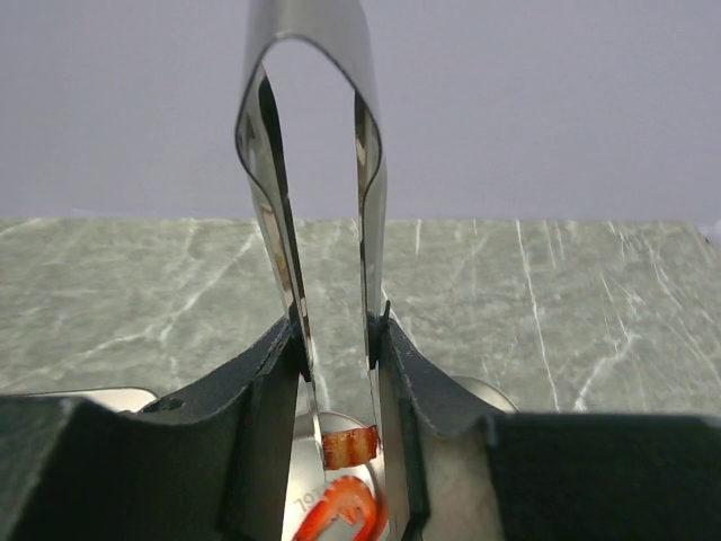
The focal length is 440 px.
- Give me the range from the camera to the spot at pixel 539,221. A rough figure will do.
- It's 25 inches away.
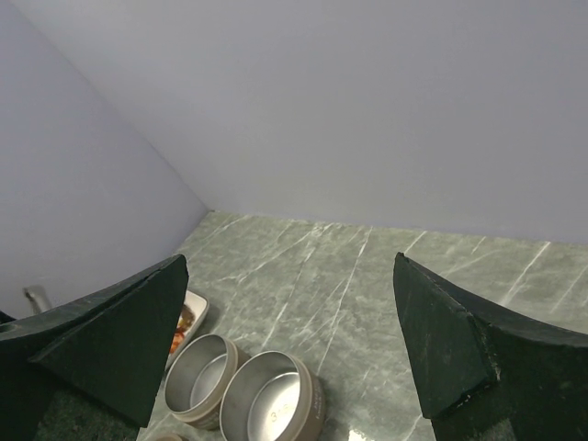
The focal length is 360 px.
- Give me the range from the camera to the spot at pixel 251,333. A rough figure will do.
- It's 22 inches away.
